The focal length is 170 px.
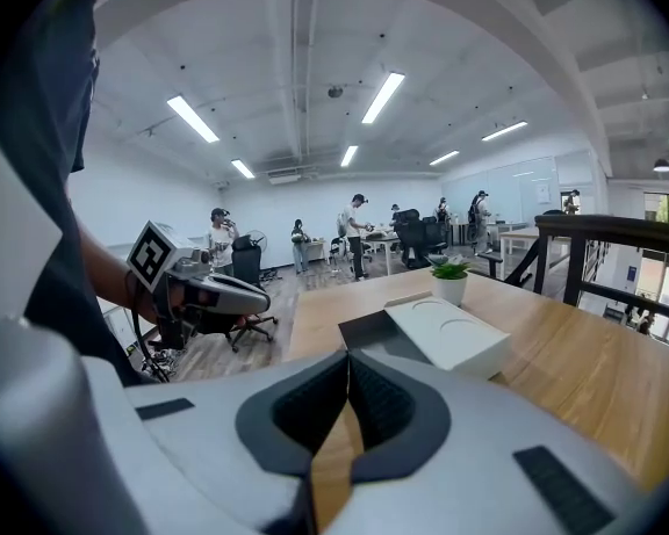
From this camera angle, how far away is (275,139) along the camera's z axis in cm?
353.6

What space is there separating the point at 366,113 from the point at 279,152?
9.347 feet

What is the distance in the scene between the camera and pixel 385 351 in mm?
361

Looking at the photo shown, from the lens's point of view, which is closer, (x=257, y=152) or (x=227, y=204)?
(x=257, y=152)

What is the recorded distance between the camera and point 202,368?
4.676 ft

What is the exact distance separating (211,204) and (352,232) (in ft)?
13.704

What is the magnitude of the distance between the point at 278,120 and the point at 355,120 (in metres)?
1.709

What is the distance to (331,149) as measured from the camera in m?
4.414

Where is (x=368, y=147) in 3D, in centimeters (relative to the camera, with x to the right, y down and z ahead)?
(96.9, -353.2, 448.4)

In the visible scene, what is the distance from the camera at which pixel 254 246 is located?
1.944 m

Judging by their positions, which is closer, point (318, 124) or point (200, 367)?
point (200, 367)

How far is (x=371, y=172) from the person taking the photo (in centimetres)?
514.0

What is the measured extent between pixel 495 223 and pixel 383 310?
203.10 inches

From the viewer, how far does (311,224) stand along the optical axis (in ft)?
17.491

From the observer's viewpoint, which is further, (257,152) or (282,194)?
(282,194)

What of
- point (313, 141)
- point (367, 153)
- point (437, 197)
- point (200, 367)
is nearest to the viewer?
point (200, 367)

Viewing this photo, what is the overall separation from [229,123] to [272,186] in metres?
2.562

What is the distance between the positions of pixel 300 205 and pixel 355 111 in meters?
3.065

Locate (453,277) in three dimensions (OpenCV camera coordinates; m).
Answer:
(0.346, 0.033, 0.447)

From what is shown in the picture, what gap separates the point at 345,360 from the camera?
3.94 inches

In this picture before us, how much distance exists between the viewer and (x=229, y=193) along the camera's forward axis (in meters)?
4.962

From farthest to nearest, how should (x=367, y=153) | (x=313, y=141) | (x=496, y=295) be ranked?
1. (x=367, y=153)
2. (x=313, y=141)
3. (x=496, y=295)

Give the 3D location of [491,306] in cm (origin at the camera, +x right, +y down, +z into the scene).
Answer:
(47.3, 12.5, 41.0)
